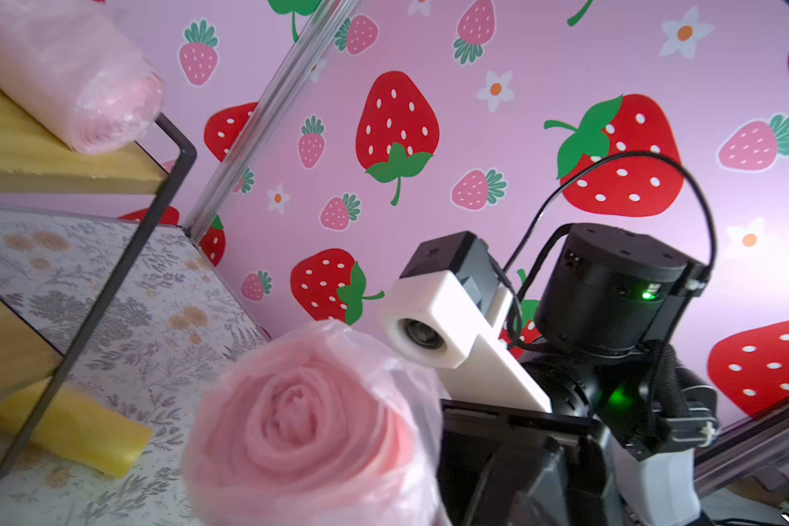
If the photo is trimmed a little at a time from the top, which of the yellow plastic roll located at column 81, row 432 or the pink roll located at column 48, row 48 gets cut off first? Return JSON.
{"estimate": "the pink roll"}
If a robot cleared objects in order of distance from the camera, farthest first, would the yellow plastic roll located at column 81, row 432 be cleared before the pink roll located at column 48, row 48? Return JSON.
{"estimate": "yes"}
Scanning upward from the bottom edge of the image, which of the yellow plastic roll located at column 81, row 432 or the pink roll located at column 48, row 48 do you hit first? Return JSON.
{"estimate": "the yellow plastic roll"}
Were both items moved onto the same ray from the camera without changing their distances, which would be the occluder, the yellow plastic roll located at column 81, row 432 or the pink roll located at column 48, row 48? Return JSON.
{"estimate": "the pink roll"}
